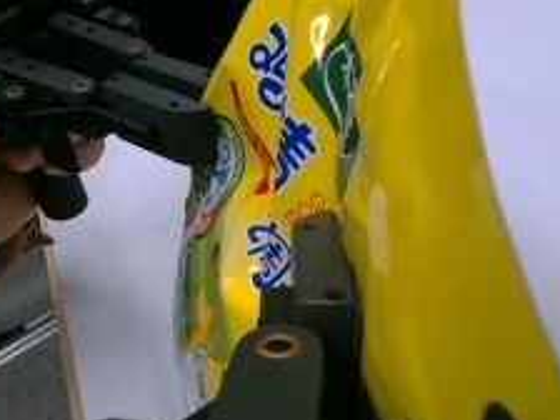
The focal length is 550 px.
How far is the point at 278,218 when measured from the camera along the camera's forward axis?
0.15m

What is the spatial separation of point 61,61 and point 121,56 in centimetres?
3.3

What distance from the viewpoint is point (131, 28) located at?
21.8 centimetres

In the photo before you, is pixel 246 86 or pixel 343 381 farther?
pixel 246 86

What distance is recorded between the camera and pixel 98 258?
412mm

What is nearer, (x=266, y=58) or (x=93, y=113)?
(x=266, y=58)

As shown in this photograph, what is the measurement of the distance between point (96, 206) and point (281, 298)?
1.313ft

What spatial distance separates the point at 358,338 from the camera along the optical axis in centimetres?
8.3

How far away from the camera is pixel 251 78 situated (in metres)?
0.16

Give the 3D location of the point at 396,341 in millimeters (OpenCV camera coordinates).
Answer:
(15, 17, 69)

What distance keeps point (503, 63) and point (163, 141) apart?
0.32m

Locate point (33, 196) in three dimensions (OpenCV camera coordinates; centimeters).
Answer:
(-12.8, -0.7, 28.7)

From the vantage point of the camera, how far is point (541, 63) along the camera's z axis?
1.287ft

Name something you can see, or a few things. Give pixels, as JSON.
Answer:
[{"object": "pouch", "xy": [393, 168]}]

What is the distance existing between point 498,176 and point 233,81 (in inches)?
8.73

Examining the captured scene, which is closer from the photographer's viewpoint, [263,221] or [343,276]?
[343,276]

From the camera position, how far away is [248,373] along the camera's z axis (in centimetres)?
6.7

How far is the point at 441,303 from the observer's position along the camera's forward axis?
6.5 cm
